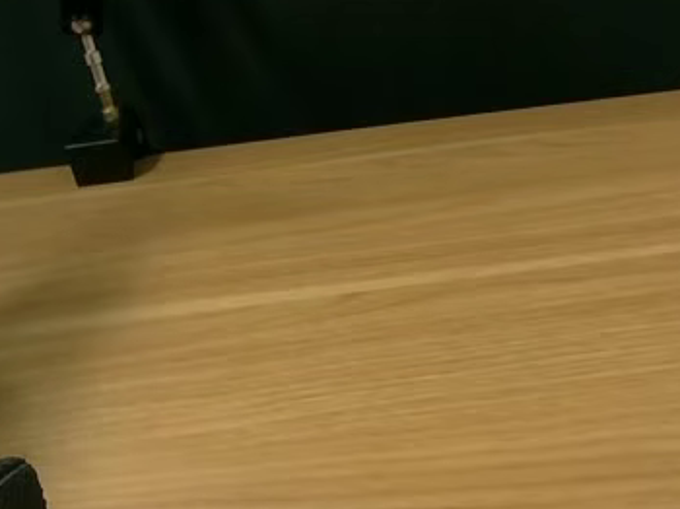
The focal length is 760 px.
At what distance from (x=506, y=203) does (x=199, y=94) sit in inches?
14.35

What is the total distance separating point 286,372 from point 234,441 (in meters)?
0.05

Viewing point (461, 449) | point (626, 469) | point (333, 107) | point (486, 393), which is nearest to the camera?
point (626, 469)

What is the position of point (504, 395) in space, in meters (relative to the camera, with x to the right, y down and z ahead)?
(0.073, 0.063, 0.333)

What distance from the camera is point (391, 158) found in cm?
56.4

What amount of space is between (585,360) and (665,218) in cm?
13.9

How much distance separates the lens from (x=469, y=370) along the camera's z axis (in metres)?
0.35

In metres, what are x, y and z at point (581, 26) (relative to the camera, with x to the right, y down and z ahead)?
(0.221, -0.209, 0.666)

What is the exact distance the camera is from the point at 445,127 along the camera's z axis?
59.6cm

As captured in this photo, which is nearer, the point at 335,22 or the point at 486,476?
the point at 486,476

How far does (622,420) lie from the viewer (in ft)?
1.01

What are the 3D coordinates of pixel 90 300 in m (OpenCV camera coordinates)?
(-0.146, 0.027, 0.458)

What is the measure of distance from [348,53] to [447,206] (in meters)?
0.27

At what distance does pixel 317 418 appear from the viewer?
0.34m

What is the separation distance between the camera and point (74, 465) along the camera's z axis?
343 millimetres

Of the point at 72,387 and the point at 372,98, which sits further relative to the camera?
the point at 372,98

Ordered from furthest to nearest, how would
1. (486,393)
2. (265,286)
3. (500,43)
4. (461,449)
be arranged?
(500,43)
(265,286)
(486,393)
(461,449)

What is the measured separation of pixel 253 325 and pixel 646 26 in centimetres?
48.0

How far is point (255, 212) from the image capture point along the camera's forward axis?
1.710 feet

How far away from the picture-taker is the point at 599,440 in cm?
30.2

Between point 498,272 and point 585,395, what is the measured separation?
0.11 metres

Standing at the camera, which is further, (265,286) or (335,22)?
(335,22)

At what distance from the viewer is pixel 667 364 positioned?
1.085ft
